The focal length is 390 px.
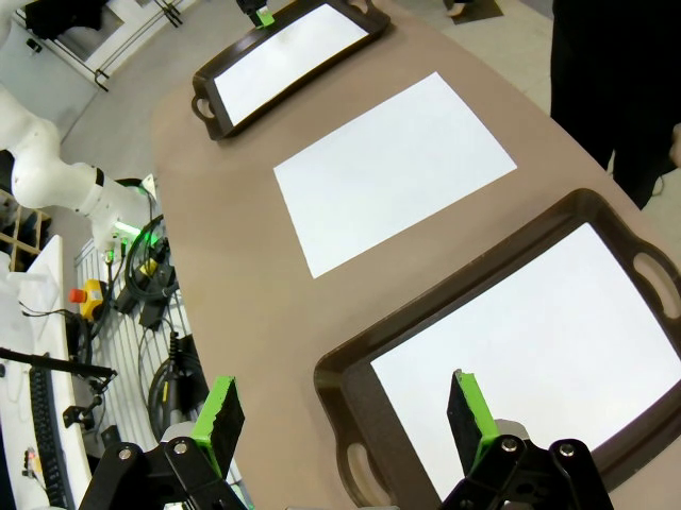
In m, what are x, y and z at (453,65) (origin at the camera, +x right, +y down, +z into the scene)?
(0.172, -0.310, 0.520)

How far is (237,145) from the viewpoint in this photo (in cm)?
64.4

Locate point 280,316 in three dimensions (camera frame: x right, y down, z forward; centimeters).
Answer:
(-8.1, 6.6, 49.7)

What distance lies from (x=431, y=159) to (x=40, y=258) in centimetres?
128.7

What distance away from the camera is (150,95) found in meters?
2.688

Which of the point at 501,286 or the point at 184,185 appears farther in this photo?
the point at 184,185

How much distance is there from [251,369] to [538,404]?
354 millimetres

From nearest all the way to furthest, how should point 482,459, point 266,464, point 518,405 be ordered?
point 482,459
point 518,405
point 266,464

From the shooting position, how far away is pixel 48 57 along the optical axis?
2665mm

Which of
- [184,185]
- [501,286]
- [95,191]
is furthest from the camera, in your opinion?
[95,191]

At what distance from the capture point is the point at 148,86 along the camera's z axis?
2779mm

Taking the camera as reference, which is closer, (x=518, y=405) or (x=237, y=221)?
(x=518, y=405)

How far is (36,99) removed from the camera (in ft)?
9.308

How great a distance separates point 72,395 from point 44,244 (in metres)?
2.647

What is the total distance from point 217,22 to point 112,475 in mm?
3557

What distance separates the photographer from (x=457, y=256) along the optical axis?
1.407ft

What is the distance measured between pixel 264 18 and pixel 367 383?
0.694 metres

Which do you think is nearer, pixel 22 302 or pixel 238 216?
pixel 238 216

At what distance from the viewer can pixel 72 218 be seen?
2.472m

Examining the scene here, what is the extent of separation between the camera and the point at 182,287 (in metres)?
0.587

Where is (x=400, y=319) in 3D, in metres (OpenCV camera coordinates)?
(0.063, 0.058, 0.412)

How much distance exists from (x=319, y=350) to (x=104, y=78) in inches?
174.25

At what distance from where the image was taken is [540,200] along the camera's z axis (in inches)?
16.08
